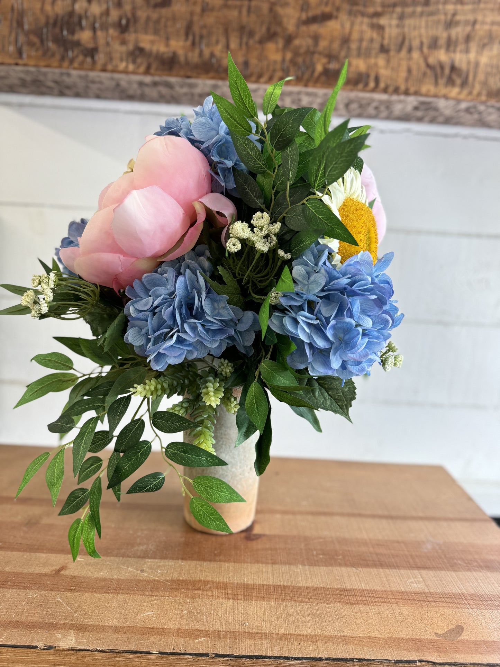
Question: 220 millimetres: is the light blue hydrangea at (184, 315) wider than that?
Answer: No.

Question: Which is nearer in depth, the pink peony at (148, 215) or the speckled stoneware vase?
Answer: The pink peony.

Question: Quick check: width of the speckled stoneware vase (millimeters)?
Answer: 93 millimetres.

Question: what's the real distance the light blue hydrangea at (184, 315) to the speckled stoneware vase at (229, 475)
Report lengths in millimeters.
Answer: 269 millimetres.

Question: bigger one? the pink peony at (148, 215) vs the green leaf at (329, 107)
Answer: The pink peony.

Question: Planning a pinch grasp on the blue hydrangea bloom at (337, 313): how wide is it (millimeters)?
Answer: 126 millimetres.

